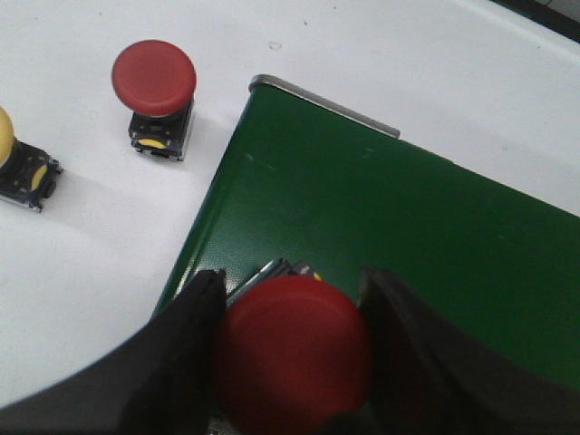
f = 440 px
The picture puts the white table located at (82, 263) at a depth of 0.256m.
In camera coordinates, the red button located at (294, 349) has a depth of 0.101m.
In this image, the depth of pixel (419, 175) is roughly 0.228m.
Pixel (491, 392) is at a depth of 0.067m.
